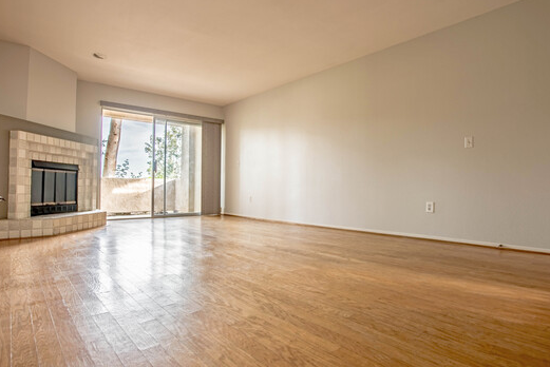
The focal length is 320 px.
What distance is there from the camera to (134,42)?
403cm

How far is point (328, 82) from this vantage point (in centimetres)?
499

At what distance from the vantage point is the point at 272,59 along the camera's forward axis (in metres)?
4.60

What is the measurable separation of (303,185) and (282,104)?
5.17 ft

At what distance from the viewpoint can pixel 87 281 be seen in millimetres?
2044

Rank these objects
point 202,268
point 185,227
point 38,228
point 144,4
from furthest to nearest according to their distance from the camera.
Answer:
point 185,227, point 38,228, point 144,4, point 202,268

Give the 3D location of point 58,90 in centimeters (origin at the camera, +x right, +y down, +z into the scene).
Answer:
(-322, -139, 465)

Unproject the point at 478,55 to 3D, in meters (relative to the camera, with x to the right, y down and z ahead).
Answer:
(2.18, -1.38, 3.45)

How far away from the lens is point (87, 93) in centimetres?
544

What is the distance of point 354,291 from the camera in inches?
75.1

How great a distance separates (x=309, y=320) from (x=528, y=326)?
99 cm

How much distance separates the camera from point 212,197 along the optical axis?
7.09 m

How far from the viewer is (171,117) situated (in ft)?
21.3

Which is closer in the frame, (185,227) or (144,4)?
(144,4)

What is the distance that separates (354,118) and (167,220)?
12.3 feet

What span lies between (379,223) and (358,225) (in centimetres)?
33

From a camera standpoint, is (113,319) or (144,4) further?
(144,4)

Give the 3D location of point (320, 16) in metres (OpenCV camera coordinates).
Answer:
(0.48, -1.80, 3.42)

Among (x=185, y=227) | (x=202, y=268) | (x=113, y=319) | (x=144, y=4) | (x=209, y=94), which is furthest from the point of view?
(x=209, y=94)

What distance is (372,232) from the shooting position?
4298mm

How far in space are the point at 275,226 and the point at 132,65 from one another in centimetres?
333

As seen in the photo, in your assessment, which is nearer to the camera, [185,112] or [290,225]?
[290,225]

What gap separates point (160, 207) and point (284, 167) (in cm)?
264
